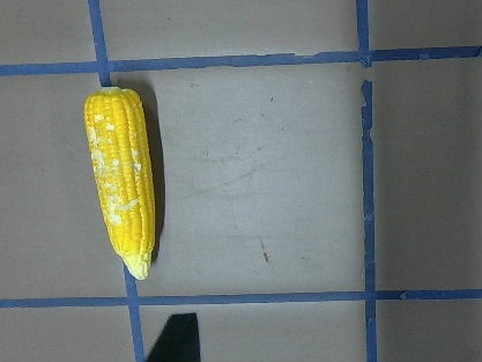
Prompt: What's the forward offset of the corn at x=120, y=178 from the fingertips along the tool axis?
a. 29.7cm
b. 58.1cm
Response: a

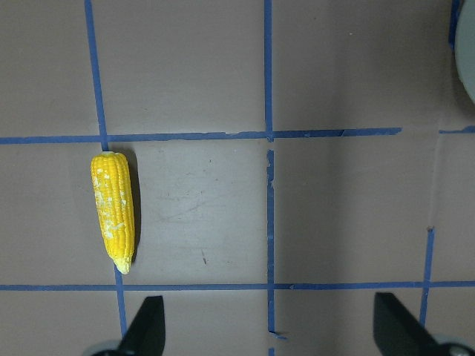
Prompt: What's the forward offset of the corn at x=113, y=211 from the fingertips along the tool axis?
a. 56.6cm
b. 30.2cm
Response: b

